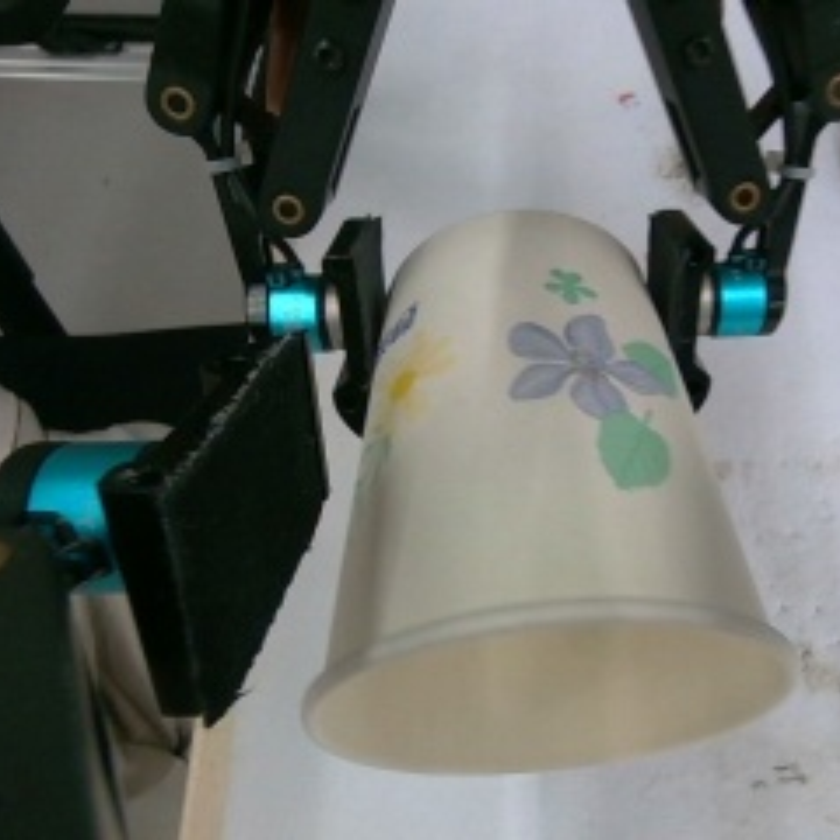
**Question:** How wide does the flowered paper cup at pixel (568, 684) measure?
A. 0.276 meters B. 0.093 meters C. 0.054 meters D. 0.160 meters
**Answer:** C

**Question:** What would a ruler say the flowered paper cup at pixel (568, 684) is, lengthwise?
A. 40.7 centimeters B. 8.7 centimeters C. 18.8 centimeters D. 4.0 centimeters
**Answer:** B

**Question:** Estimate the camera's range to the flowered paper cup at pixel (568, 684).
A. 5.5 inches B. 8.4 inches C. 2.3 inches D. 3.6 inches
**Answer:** A

